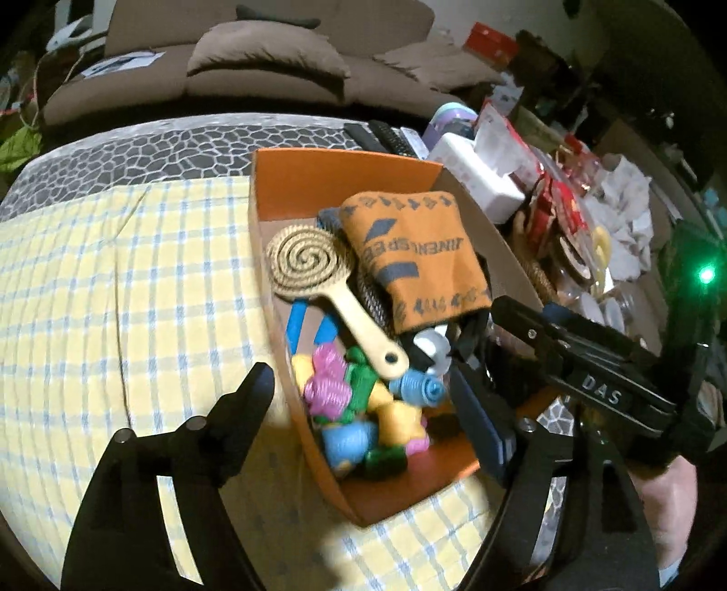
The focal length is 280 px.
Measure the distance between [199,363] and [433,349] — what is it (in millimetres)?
207

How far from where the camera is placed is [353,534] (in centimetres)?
16.6

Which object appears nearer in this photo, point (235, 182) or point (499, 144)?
point (235, 182)

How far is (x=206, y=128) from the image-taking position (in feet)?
1.204

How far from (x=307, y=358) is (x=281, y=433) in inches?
2.61

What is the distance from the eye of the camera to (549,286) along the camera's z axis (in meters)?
0.315

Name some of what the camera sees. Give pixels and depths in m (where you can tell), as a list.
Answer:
- folded orange cloth (418,254): 0.241 m
- beige spiral hairbrush (309,263): 0.262 m
- yellow checked cloth (113,295)
- orange cardboard box (336,182): 0.293 m

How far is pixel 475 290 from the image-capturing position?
9.49 inches

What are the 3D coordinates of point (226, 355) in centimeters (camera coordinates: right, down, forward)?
(-11.4, 5.1, 21.5)

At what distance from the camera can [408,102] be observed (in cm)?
95.8

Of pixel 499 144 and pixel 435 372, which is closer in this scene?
pixel 435 372

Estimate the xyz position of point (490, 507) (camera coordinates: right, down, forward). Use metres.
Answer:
(0.135, 0.222, 0.208)

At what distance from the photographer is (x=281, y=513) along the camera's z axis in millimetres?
162

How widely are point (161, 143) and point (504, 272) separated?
52.6cm

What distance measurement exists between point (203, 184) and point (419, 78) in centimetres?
119.3

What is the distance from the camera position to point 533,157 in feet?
1.198

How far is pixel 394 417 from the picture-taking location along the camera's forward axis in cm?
19.4

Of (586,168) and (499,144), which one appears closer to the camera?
(499,144)
